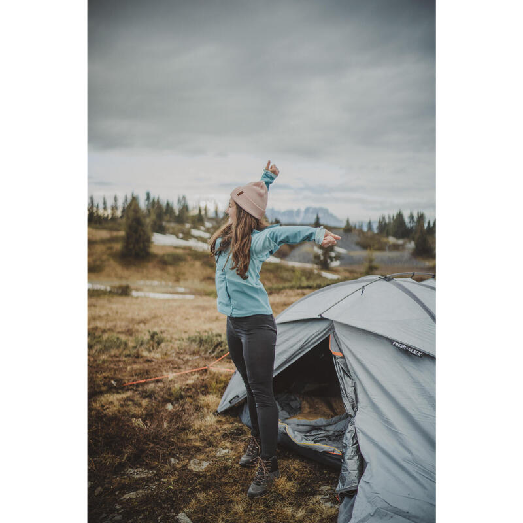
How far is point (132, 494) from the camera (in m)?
1.771
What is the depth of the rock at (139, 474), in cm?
193.4
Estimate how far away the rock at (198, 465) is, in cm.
199.1
